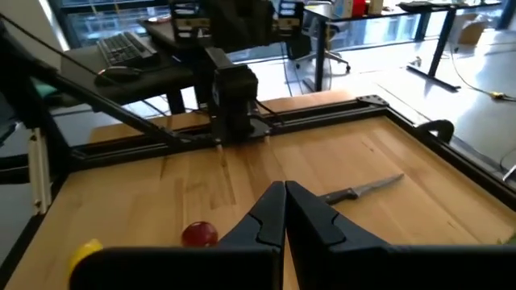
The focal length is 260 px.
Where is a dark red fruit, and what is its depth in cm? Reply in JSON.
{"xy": [199, 236], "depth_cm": 33.8}
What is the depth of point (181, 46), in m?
0.355
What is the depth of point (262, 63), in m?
3.485
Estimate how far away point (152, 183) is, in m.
0.485
